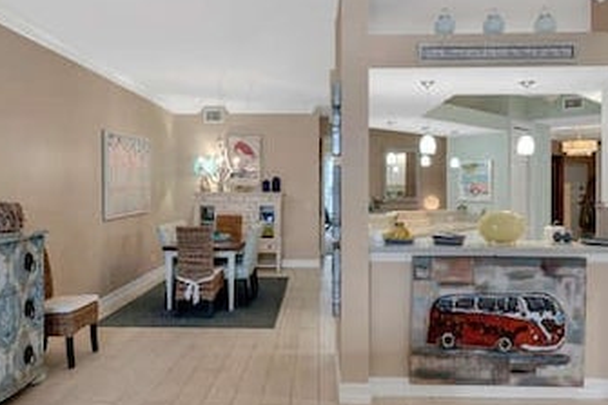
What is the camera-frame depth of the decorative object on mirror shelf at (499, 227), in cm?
354.3
